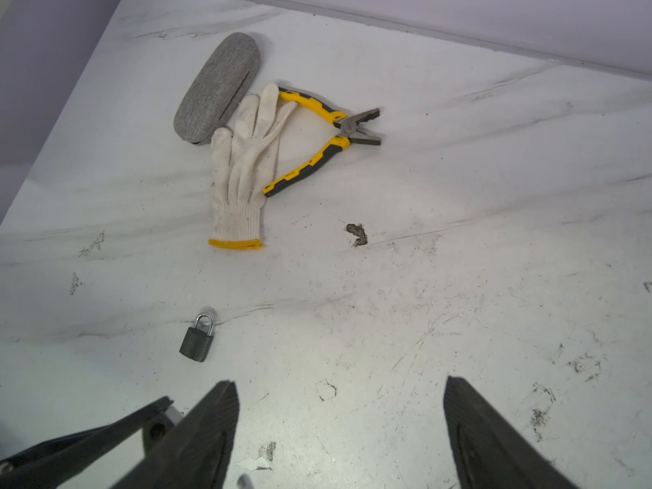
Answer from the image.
**In an image editor, if I drag the gripper horizontally until it overlaps the padlock, which direction, left or right, do I drag?**
Left.

**Which half, top or bottom, does the padlock occupy after the frame is given a three-quarter turn clockwise?**
Bottom.

**If a horizontal line swept down the image from its top edge, which would it touch first, the white glove or the padlock?**
The white glove.

